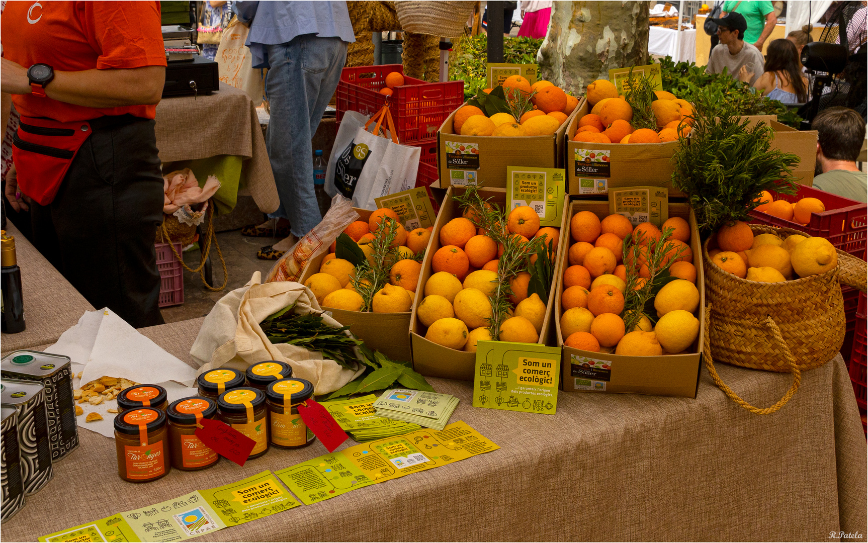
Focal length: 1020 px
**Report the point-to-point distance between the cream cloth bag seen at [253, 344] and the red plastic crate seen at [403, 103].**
My estimate is 4.6 ft.

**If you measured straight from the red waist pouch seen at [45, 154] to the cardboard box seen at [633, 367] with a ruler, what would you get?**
It's about 5.2 ft.

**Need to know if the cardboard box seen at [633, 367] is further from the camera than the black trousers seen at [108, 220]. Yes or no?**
No.

